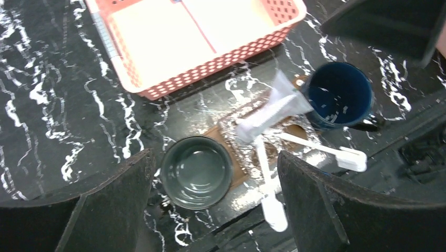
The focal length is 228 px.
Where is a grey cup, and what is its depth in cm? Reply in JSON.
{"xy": [195, 170], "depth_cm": 35.6}
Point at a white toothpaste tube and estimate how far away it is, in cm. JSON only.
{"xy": [270, 113], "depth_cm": 21.2}
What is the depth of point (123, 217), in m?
0.10
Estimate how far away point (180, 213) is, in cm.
37.7
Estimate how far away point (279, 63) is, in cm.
41.7
